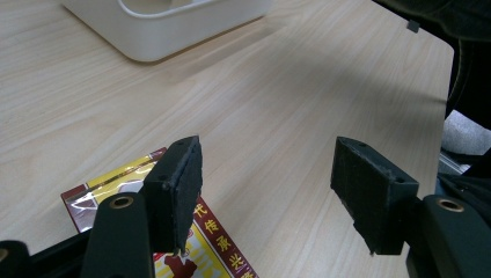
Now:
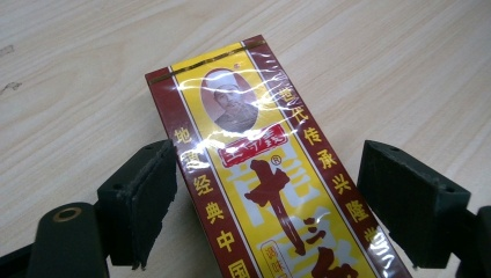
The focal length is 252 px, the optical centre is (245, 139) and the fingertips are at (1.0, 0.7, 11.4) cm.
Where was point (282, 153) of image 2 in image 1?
[190, 245]
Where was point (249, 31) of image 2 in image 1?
[156, 137]
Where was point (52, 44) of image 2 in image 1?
out of view
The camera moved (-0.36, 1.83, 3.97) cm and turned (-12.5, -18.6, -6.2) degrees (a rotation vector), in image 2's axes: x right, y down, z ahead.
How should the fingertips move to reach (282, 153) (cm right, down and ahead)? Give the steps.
Same point in image 1: (190, 245)
Lens distortion: small
With the camera's turn undone = (190, 245) rotated by (12.5, 18.6, 6.2) degrees = (266, 181)
Shift in y = 181 - 153 = 28 px
Pixels from centre = 181 - 139 = 42 px
Depth = (focal length * move down - pixels from centre * move ahead) / shift = (252 * 1.83 - 42 * 3.97) / 28 = (461.16 - 166.74) / 28 = 294.42 / 28 = 10.5 cm
Right of the camera = (x - centre x) * depth / focal length = (282 - 245) * 10.5 / 252 = 1.5 cm
Down from the camera = (y - centre y) * depth / focal length = (153 - 139) * 10.5 / 252 = 0.6 cm
Offset = (right, down, depth) - fingertips = (1.5, 0.6, 10.5) - (1.0, 0.7, 11.4) = (0.5, -0.1, -0.9) cm
If I closed now, would that point be between the fingertips? yes
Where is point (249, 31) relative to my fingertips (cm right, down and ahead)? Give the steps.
Same point in image 1: (156, 137)
Lens distortion: small
With the camera's turn undone = (156, 137) rotated by (12.5, 18.6, 6.2) degrees = (244, 77)
Shift in y = 77 - 31 = 46 px
Pixels from centre = 77 - 139 = -62 px
Depth = (focal length * move down - pixels from centre * move ahead) / shift = (252 * 1.83 - (-62) * 3.97) / 46 = (461.16 - (-246.14)) / 46 = 707.3 / 46 = 15.4 cm
Right of the camera = (x - centre x) * depth / focal length = (249 - 245) * 15.4 / 252 = 0.2 cm
Down from the camera = (y - centre y) * depth / focal length = (31 - 139) * 15.4 / 252 = -6.6 cm
Offset = (right, down, depth) - fingertips = (0.2, -6.6, 15.4) - (1.0, 0.7, 11.4) = (-0.8, -7.3, 4.0) cm
If I closed now, would that point be between the fingertips? no
